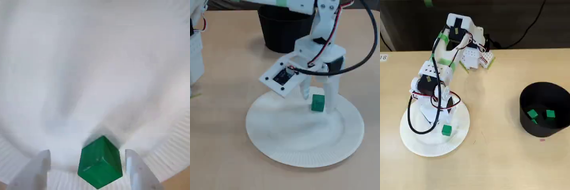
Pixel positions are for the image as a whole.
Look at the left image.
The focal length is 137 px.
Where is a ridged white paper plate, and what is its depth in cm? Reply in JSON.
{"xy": [94, 59], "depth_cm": 8.8}
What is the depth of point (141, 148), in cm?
12.0
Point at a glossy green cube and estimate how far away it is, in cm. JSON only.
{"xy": [100, 161], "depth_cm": 9.6}
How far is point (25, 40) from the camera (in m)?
0.081
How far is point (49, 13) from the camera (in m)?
0.076
